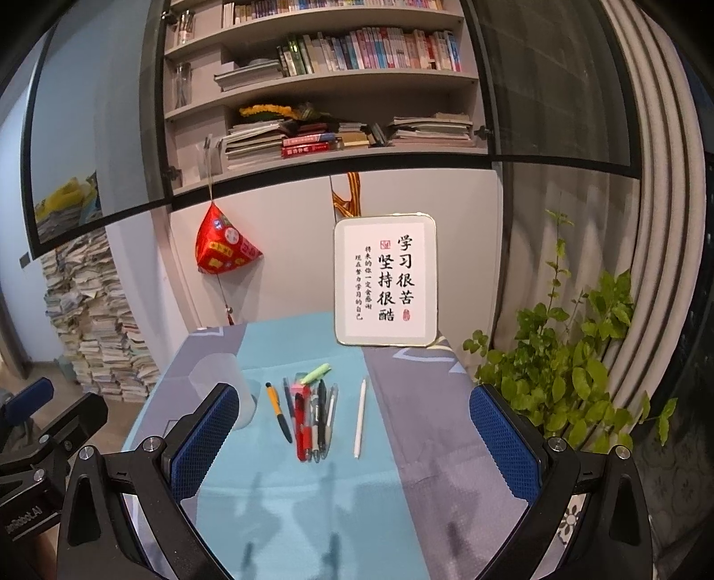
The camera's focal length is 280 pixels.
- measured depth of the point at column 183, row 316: 31 inches
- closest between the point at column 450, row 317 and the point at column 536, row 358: the point at column 536, row 358
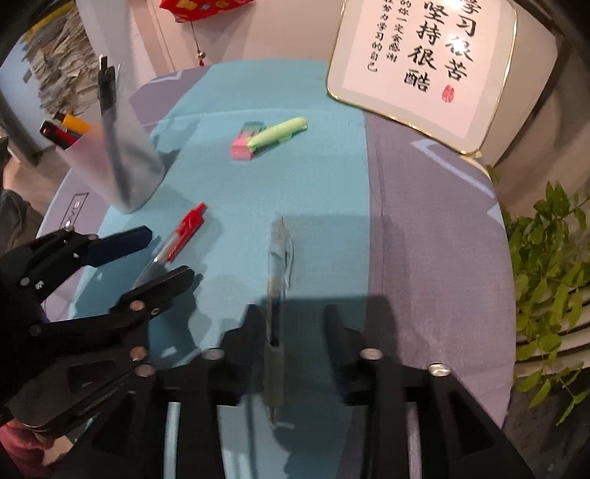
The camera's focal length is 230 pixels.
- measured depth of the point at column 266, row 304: 6 inches
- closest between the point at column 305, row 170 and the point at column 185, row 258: the point at column 185, row 258
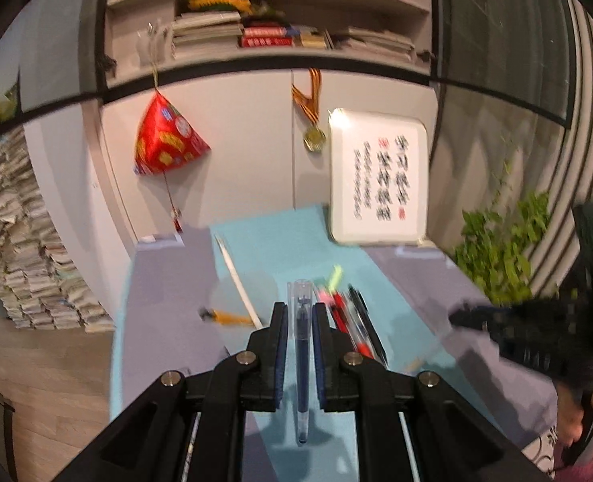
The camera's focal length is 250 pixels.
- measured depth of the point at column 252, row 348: 3 inches
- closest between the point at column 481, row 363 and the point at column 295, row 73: the point at column 481, row 363
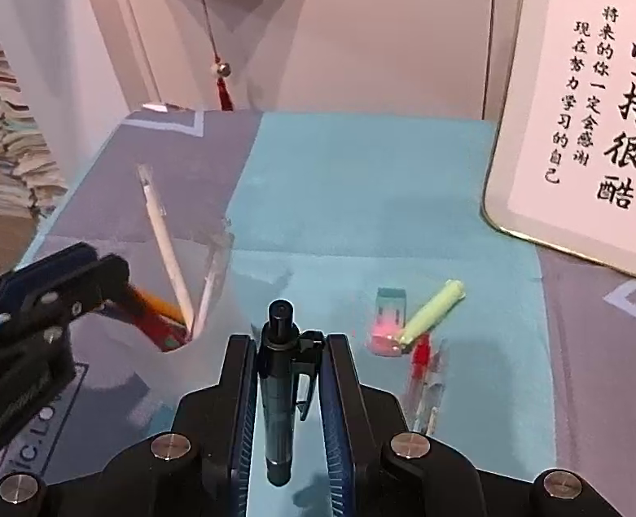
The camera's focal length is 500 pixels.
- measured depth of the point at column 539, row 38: 12 inches
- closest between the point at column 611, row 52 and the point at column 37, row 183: the point at column 611, row 52
